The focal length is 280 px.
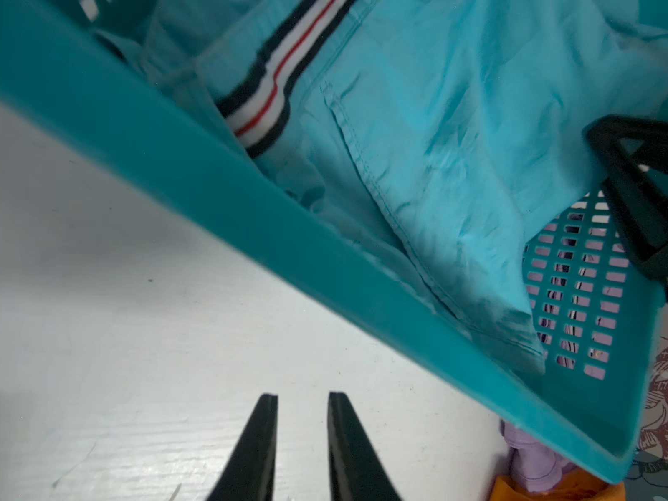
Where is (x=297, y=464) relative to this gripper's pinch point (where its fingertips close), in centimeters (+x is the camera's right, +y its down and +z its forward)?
(-1.4, 7.6, 8.0)

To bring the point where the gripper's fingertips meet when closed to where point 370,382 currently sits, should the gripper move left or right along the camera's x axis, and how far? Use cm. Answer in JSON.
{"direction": "right", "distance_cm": 3.5}

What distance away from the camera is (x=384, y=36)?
14.9 cm

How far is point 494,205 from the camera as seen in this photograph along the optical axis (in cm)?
19.5

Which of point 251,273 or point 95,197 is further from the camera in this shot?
point 251,273

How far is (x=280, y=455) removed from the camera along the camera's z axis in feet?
0.553

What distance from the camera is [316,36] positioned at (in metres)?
0.133

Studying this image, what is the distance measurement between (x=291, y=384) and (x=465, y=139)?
17.6cm

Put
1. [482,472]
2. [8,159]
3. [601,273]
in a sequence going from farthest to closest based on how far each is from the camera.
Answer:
[482,472]
[601,273]
[8,159]

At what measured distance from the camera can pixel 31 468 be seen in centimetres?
10.3

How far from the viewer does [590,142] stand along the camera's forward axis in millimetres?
194

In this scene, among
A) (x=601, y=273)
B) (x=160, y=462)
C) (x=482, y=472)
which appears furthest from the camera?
(x=482, y=472)

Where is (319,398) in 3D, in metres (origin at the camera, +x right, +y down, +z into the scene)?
(-0.010, 0.089, 0.182)

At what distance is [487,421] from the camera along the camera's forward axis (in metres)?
0.298

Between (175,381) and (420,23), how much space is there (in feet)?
0.709

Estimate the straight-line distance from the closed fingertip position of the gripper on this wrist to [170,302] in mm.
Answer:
82

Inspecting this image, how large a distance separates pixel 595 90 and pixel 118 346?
308 millimetres

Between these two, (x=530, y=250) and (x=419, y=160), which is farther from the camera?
(x=530, y=250)

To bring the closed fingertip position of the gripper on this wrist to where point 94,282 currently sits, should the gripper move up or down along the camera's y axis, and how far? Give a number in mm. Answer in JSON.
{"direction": "up", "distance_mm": 36}

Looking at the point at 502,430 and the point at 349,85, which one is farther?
the point at 502,430

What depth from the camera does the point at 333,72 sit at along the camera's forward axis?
5.56 inches

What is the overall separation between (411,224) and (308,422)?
133mm

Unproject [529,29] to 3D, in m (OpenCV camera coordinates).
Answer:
(0.118, -0.126, 0.181)

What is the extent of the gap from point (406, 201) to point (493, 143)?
0.235ft

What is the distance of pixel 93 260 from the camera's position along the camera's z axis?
0.366 ft

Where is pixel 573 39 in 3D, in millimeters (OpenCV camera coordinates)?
(147, -122, 188)

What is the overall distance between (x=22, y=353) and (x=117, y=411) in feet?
0.144
